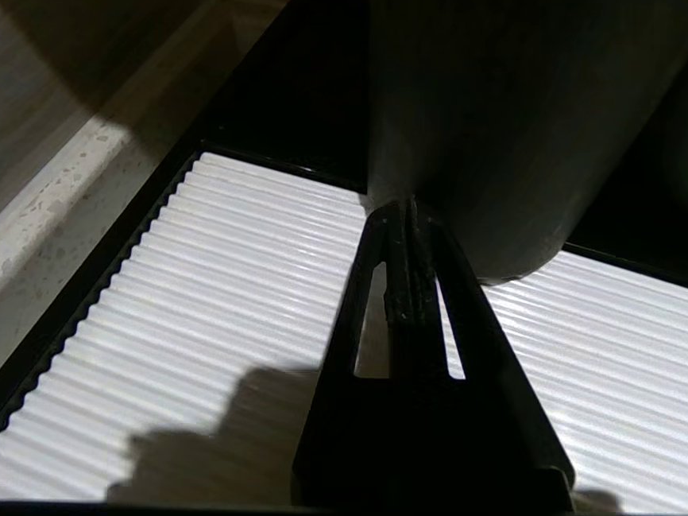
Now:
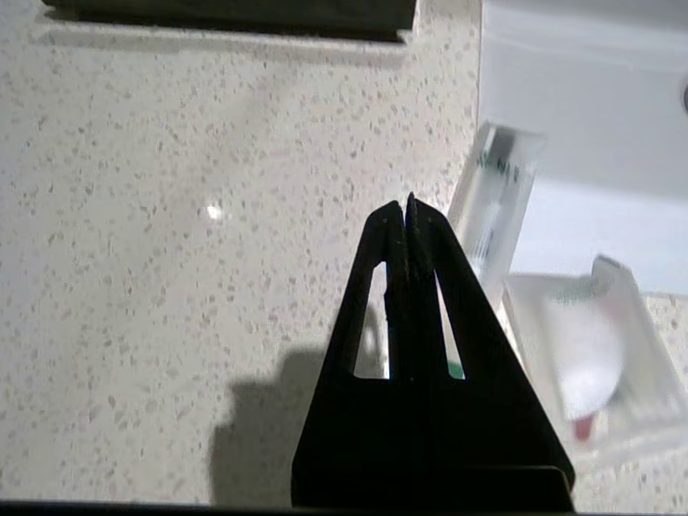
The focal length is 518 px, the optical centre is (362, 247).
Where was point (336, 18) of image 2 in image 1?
out of view
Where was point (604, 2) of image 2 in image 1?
out of view
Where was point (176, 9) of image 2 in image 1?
out of view
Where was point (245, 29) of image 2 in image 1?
out of view
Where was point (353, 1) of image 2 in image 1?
out of view
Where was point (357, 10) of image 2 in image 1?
out of view
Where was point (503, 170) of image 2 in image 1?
out of view
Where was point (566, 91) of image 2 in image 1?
out of view
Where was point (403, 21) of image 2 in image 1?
out of view
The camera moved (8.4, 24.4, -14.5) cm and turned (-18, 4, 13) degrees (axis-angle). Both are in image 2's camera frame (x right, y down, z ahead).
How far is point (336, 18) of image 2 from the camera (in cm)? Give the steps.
Same point in image 1: out of view, so can't triangulate
Depth ≈ 28.3 cm
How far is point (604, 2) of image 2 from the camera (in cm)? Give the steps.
Same point in image 1: out of view, so can't triangulate
Depth ≈ 46.0 cm
